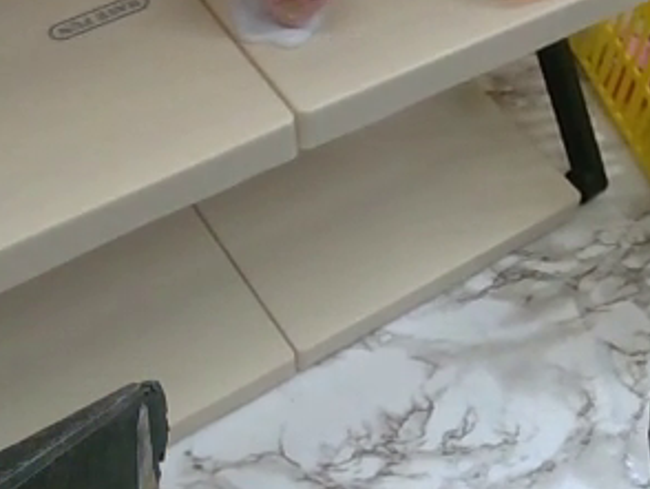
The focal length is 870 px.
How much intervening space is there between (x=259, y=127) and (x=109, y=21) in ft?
0.276

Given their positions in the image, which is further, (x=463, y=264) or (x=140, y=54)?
(x=463, y=264)

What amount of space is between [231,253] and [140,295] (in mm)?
60

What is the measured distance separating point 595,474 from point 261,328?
222mm

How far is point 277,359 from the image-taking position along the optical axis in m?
0.516

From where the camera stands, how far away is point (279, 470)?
1.654ft

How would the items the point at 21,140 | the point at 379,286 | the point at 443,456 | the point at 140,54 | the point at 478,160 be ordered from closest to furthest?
the point at 21,140 → the point at 140,54 → the point at 443,456 → the point at 379,286 → the point at 478,160

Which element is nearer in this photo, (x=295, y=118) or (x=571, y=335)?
(x=295, y=118)

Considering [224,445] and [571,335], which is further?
[571,335]

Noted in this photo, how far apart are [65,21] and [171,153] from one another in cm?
8.5

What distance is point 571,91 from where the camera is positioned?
0.590 meters

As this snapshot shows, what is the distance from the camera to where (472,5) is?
38.7 cm

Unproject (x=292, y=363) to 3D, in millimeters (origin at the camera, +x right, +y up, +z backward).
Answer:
(-18, -72, -522)

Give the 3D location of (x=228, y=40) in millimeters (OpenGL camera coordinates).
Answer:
(-38, 83, -369)

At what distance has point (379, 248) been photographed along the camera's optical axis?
562 mm

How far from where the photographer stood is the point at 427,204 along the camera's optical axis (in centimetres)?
58.3

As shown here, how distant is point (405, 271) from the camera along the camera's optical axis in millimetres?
553

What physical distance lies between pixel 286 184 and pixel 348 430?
0.560 ft

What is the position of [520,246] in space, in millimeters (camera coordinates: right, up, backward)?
(135, -2, -589)

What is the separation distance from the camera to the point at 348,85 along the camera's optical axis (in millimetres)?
356

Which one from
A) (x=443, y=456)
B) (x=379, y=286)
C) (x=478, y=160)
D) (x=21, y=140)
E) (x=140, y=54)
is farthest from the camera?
(x=478, y=160)

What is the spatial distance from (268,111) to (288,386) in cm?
23.3

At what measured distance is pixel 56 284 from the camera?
1.767ft
